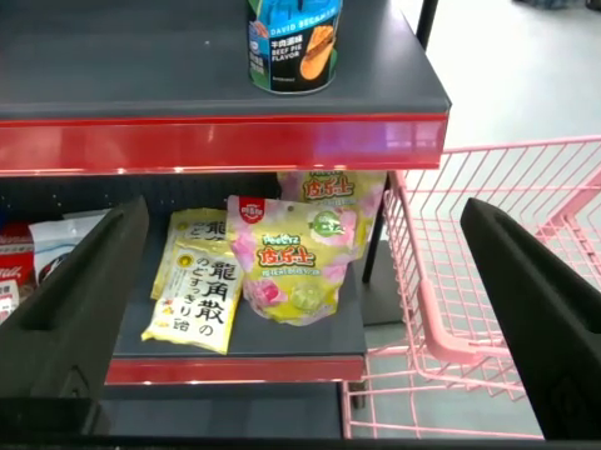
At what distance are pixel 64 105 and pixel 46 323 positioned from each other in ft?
0.89

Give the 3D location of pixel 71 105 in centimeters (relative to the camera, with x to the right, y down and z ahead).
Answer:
(-16.7, -8.8, 29.3)

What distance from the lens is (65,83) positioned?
0.32 metres

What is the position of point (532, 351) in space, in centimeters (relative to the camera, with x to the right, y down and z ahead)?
(5.0, 2.7, 9.4)

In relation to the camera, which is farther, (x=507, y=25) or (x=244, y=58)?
(x=507, y=25)

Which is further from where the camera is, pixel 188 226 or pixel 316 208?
pixel 188 226

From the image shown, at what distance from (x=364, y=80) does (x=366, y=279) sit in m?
0.98

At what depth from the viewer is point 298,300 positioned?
23.98 inches

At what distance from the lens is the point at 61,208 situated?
2.504 feet

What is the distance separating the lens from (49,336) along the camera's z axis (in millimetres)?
73

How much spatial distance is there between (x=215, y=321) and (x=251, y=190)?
0.818ft

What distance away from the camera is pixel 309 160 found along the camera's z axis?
0.31 metres

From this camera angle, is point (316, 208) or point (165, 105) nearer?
point (165, 105)

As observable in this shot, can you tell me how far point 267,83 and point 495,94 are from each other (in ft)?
6.95

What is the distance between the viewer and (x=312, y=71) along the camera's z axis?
295 mm

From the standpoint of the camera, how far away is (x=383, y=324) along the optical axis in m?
1.20

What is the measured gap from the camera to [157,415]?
0.92 m
